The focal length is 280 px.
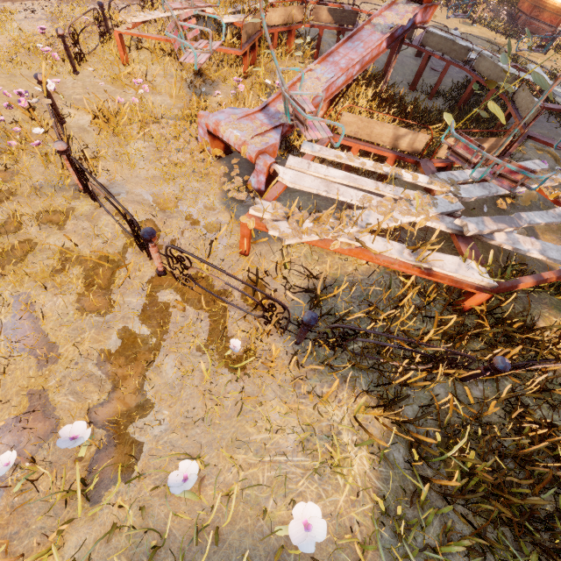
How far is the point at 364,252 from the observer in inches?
136

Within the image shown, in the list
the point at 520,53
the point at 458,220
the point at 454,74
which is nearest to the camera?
the point at 458,220

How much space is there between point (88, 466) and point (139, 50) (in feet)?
29.7

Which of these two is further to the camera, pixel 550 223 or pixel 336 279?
pixel 550 223

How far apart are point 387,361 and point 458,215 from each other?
2548 mm

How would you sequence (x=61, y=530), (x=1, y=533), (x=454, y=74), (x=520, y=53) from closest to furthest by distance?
1. (x=61, y=530)
2. (x=1, y=533)
3. (x=454, y=74)
4. (x=520, y=53)

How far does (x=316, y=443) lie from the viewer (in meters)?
2.69

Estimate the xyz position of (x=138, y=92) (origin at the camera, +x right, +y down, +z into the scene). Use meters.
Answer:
(-2.88, -3.83, 5.71)

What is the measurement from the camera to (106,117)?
499cm

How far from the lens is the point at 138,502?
91.6 inches

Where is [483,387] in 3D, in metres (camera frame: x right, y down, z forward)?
(2.29, 1.21, 3.17)

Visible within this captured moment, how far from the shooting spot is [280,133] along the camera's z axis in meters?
4.75

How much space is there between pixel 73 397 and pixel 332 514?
2.70 meters

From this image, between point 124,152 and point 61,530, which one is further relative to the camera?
point 124,152

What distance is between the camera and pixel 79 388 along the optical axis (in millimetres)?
2883

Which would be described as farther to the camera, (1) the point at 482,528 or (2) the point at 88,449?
(2) the point at 88,449

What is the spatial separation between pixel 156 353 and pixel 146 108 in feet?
16.9

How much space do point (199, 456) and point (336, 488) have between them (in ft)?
4.03

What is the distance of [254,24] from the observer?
6828 millimetres

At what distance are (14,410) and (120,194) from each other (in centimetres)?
307

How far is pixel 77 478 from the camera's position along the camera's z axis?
6.95 ft

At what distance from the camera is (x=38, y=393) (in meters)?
2.81

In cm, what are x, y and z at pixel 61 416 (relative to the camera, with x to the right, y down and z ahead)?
(-216, 135, 278)
